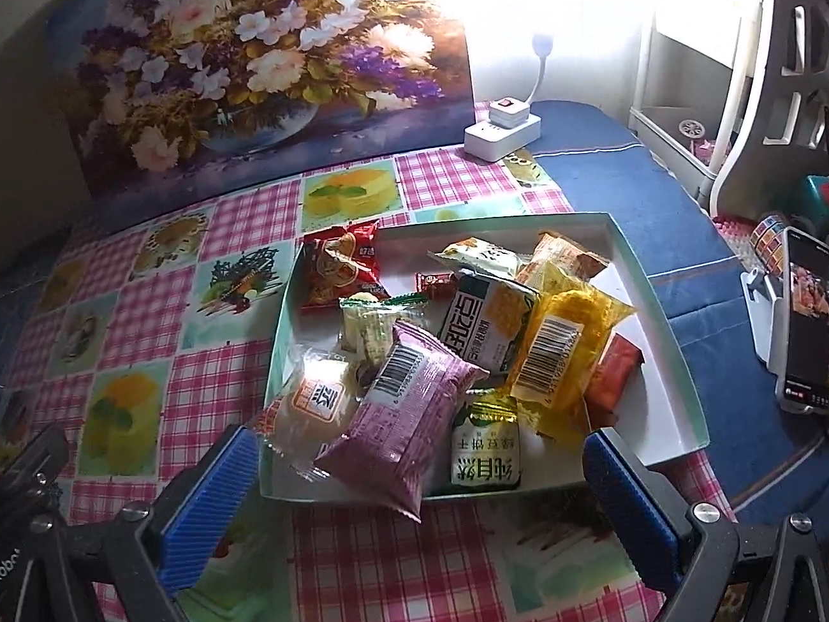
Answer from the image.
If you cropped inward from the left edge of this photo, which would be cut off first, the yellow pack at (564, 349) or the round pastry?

the round pastry

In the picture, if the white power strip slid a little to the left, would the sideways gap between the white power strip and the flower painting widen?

no

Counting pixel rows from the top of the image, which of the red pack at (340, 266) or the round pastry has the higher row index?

the round pastry

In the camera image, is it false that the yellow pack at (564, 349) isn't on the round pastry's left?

no

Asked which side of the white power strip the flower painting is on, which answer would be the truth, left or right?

left

